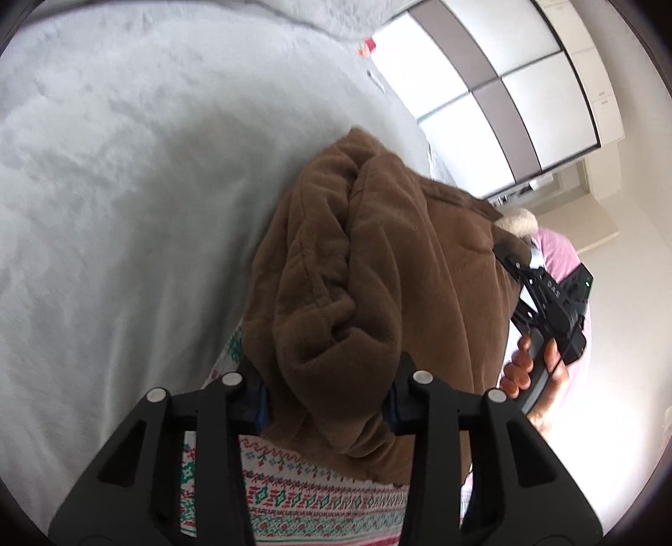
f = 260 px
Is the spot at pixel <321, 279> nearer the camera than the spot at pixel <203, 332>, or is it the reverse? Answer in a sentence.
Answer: The spot at pixel <321, 279> is in front.
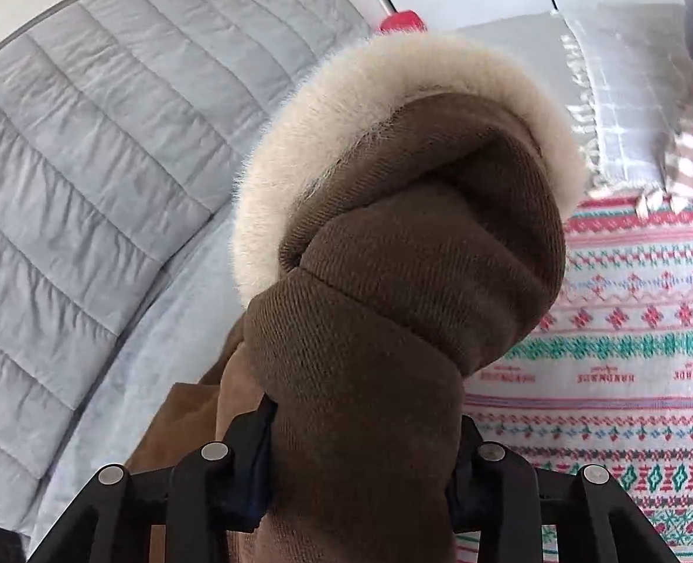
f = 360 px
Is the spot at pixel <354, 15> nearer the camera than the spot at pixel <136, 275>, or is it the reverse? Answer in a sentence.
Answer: The spot at pixel <136, 275> is in front.
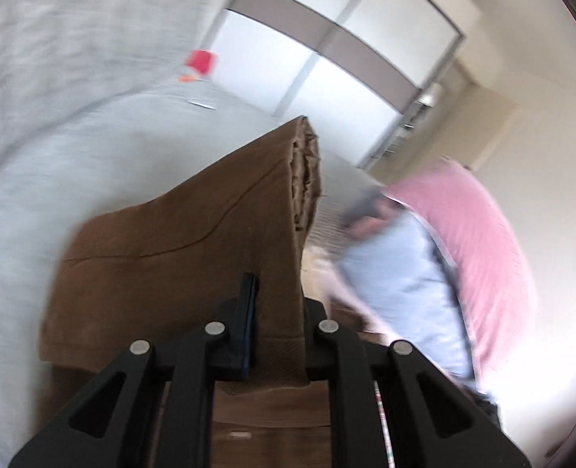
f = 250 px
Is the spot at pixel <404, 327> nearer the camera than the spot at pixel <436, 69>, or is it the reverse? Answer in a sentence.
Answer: The spot at pixel <404, 327> is in front.
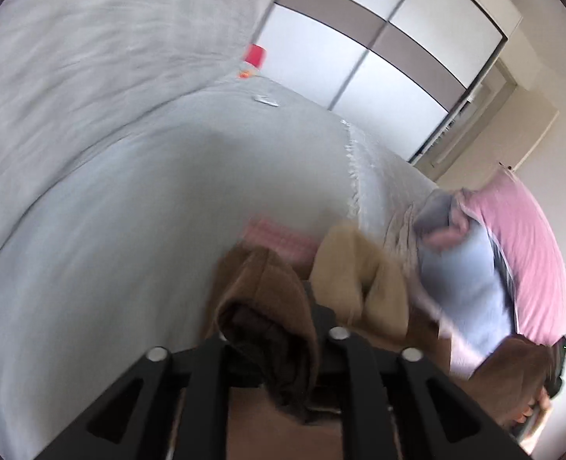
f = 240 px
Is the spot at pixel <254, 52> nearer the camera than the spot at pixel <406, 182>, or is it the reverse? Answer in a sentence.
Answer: The spot at pixel <406, 182> is in front.
